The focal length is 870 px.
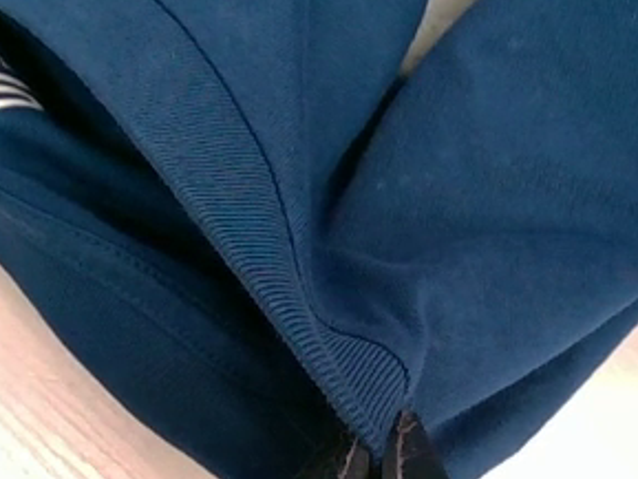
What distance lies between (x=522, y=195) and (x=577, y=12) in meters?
0.04

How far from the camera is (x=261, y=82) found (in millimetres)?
163

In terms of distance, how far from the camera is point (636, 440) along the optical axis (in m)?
0.26

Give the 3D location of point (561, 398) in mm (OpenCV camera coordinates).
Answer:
(61, 40, 209)

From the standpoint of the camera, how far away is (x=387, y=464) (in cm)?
11.6

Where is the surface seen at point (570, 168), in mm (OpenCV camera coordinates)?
(56, -16, 191)

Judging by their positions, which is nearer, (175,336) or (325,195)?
(175,336)

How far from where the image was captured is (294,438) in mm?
172

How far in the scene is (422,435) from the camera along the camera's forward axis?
0.13 m

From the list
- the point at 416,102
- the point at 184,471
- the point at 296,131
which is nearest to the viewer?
the point at 296,131

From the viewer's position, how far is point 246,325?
17.8 centimetres

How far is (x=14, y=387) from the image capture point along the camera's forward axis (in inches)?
9.34

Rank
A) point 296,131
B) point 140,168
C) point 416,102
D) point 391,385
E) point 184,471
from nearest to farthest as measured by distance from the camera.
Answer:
point 391,385
point 296,131
point 140,168
point 416,102
point 184,471

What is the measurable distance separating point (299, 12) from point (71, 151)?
0.05 metres

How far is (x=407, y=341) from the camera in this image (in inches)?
5.94

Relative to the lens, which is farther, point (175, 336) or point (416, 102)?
point (416, 102)

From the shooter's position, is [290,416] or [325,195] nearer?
[290,416]

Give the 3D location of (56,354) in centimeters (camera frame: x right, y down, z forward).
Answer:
(-7.0, 3.1, 24.0)

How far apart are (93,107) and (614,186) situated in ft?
0.37

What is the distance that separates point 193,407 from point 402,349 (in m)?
0.05

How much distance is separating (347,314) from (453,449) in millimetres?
62

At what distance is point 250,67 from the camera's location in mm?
163

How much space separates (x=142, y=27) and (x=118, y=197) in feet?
0.13
